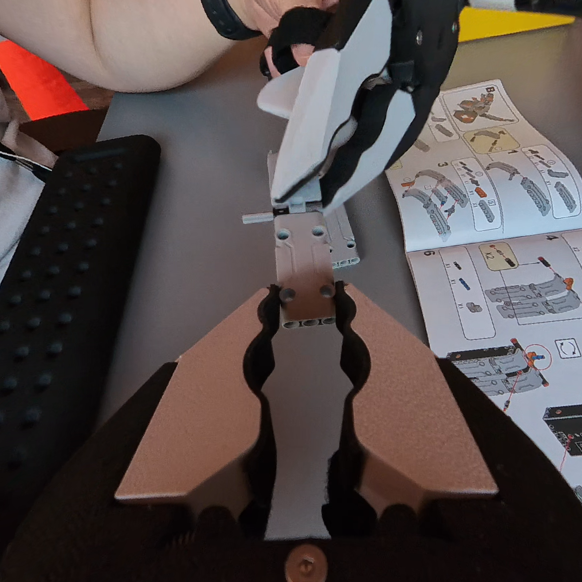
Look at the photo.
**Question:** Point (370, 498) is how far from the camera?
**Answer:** approx. 0.069 metres

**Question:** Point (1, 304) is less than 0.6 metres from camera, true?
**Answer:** yep

